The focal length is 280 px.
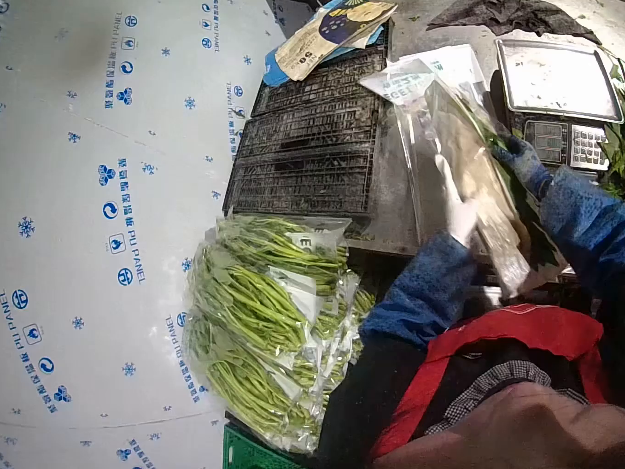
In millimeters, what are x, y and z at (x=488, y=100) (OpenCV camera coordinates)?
(510, -377, 631)

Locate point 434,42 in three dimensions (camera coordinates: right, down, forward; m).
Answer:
(0.428, -0.652, 0.741)

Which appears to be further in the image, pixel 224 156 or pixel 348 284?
pixel 224 156

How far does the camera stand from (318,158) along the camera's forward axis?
33.48 inches

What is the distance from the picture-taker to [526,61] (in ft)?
1.550

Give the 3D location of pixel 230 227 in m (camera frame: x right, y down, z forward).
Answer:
(-0.268, -0.021, 0.903)

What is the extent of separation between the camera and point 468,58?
2.203 feet

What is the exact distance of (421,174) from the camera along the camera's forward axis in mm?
698

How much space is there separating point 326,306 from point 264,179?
491 millimetres

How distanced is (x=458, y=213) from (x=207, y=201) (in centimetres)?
86.1

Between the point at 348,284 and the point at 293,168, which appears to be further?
the point at 293,168

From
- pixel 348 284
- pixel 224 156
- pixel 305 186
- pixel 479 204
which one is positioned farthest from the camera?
pixel 224 156

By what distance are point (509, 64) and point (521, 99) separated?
11.9 centimetres

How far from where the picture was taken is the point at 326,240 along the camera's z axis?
737 mm

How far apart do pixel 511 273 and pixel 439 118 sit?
358 mm

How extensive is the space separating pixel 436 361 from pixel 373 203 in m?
0.533

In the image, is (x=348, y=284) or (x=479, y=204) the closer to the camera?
(x=479, y=204)

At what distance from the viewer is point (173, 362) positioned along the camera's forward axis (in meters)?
0.851

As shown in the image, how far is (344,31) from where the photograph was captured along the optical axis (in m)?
0.880

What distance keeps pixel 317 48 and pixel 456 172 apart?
0.806 meters

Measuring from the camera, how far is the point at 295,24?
1.425 metres

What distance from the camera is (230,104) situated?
107.6 cm

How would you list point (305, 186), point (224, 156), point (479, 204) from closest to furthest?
point (479, 204)
point (305, 186)
point (224, 156)
